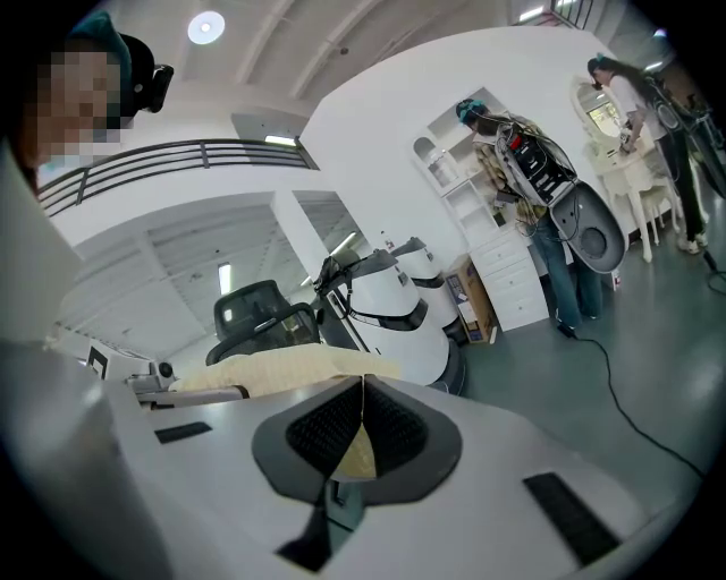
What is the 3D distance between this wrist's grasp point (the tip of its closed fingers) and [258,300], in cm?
66.4

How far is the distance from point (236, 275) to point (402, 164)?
137.39 inches

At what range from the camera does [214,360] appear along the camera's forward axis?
0.48 m

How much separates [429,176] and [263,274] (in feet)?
12.83

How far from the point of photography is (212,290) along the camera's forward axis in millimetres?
2790

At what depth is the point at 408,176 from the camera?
1.59 meters

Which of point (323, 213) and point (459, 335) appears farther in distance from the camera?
point (323, 213)

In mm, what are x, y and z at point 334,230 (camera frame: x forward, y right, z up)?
(4031, -727, 1477)

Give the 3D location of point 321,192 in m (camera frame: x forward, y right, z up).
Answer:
(2.119, -0.575, 1.350)

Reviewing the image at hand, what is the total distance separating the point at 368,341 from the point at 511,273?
1106 mm

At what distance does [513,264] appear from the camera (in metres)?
0.98

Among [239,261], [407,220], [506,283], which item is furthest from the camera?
[239,261]

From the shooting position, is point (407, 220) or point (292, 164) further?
point (292, 164)

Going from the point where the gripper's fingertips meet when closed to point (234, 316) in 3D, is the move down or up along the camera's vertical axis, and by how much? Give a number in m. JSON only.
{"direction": "down", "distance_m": 0.048}

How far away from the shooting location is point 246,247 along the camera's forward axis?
249.6 centimetres

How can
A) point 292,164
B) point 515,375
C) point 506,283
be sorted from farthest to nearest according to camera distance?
point 292,164 > point 506,283 > point 515,375

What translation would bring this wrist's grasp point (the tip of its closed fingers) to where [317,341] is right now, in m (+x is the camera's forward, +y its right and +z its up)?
(0.760, -0.239, -0.213)

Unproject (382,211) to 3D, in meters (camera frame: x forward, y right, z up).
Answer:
(1.937, 0.226, 0.953)

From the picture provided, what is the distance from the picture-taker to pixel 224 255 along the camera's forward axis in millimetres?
2256

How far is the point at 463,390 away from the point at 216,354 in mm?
1346

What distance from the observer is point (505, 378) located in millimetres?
808

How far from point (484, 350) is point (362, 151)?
8.067 ft

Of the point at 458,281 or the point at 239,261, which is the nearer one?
the point at 458,281

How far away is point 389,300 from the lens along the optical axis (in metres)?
0.92

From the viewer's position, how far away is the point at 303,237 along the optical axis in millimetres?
1668

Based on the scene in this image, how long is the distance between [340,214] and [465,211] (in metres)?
2.67

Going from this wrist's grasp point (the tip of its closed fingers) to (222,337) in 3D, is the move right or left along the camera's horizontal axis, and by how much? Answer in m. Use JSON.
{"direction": "left", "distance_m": 0.539}
